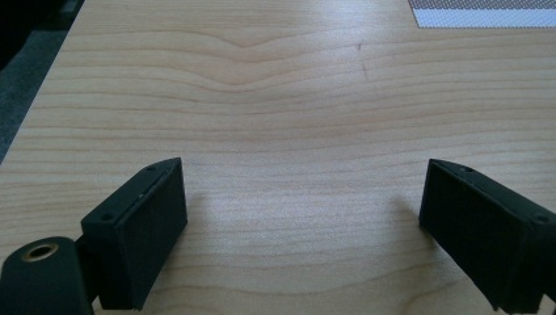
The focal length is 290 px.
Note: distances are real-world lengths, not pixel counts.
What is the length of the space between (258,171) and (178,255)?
0.040 m

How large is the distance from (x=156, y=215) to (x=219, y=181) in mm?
36

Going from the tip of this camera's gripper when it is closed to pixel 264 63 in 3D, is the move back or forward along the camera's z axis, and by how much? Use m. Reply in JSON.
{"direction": "forward", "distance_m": 0.021}

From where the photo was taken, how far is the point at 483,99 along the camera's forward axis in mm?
125

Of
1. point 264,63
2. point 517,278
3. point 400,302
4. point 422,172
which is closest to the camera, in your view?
point 517,278

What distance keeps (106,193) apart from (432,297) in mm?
115

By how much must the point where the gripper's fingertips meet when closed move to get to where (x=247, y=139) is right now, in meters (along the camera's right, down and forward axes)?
(-0.022, -0.015, 0.001)

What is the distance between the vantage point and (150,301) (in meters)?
0.086

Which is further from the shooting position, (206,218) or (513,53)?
(513,53)

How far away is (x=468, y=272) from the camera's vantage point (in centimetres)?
7.2

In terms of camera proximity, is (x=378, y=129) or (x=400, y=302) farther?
(x=378, y=129)

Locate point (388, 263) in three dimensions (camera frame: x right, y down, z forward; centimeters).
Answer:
(3.6, 3.4, 9.2)

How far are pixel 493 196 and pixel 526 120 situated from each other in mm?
81

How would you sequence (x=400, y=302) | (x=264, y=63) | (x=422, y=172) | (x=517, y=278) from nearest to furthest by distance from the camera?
(x=517, y=278) < (x=400, y=302) < (x=422, y=172) < (x=264, y=63)

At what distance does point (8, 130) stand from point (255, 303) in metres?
1.147

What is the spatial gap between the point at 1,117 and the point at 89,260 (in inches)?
47.02

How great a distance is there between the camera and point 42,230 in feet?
0.317

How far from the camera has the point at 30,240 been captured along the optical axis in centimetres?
9.5

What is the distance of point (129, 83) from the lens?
0.128 m

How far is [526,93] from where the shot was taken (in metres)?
0.126

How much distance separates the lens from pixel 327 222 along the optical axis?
9.9 centimetres

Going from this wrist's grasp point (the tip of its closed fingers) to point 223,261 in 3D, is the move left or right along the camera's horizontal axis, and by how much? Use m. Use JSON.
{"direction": "left", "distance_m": 0.027}

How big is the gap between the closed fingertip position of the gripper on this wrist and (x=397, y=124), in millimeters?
46

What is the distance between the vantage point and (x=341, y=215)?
10.0cm

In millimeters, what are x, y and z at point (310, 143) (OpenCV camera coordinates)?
(13, -6, 113)

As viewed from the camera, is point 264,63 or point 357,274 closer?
point 357,274

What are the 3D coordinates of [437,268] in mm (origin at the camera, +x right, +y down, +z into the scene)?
(51, 36, 91)
